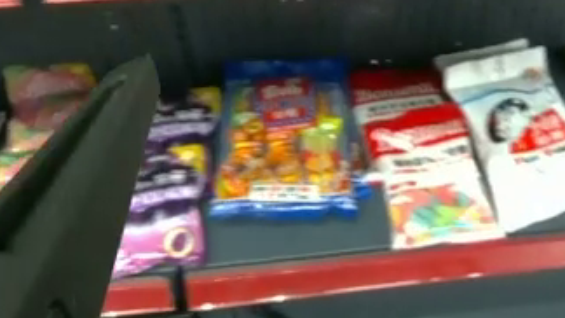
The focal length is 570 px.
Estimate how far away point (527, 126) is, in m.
0.676
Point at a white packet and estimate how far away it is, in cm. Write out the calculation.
Pixel: (527, 135)
Endpoints: (496, 57), (559, 212)
Apparent size = √((559 - 496)² + (212 - 57)²) = 167 px
True size ≈ 20.4 cm
Distance from the camera = focal length · true size / apparent size = 570 · 20.4 / 167 = 69.6 cm
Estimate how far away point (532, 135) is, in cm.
67.1
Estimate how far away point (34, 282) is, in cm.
7.2
